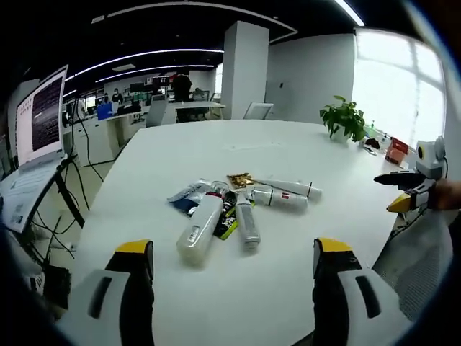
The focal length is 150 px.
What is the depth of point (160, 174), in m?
0.415
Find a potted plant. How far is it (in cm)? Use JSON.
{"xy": [344, 122], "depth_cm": 77.2}
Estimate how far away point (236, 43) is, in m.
2.110
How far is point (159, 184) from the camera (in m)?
0.370
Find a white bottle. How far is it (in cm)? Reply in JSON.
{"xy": [192, 244], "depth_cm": 19.0}
